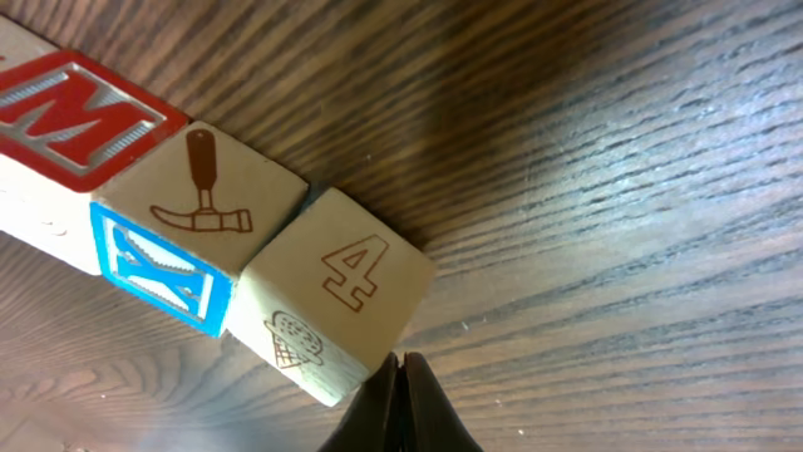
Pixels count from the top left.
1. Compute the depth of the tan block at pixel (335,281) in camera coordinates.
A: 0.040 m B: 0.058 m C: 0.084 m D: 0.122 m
C
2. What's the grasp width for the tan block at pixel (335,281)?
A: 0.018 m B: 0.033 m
B
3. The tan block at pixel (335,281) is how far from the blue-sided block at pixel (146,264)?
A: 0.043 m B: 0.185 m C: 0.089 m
A
